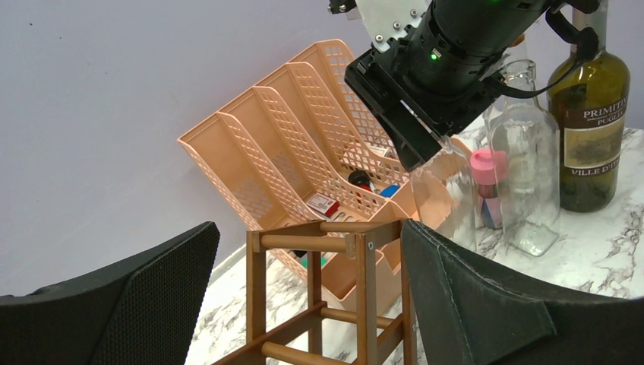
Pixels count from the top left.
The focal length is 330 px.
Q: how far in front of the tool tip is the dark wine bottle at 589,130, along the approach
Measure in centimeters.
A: 19.9 cm
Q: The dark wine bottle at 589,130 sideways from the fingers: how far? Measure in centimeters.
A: 30.6 cm right
